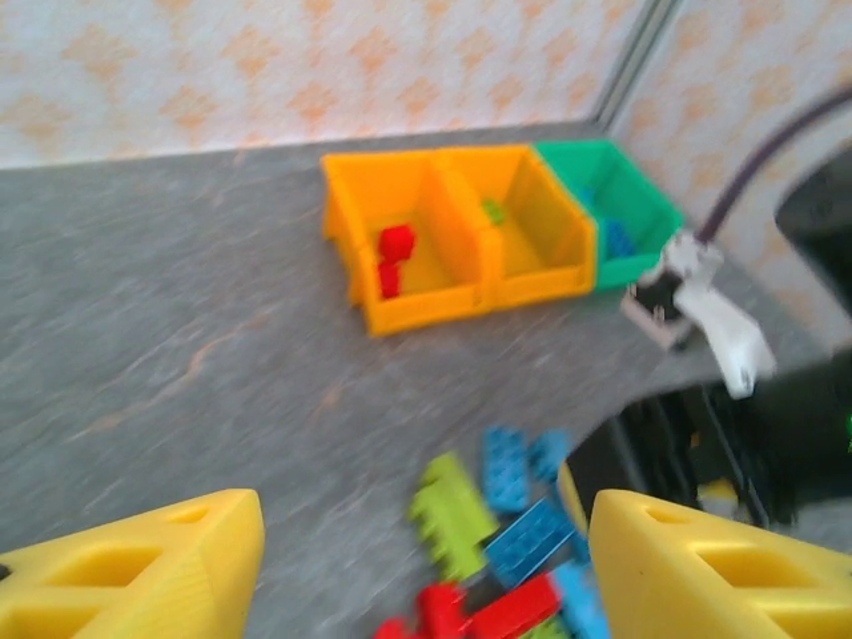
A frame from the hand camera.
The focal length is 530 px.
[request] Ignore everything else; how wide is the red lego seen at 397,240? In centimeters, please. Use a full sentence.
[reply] Width-wise, the red lego seen at 397,240 comes in at 3.5 cm.
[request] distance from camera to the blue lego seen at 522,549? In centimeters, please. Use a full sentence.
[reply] The z-distance from the camera to the blue lego seen at 522,549 is 36.3 cm.
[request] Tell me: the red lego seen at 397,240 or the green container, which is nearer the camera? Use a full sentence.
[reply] For the red lego seen at 397,240 versus the green container, closer to the camera is the red lego.
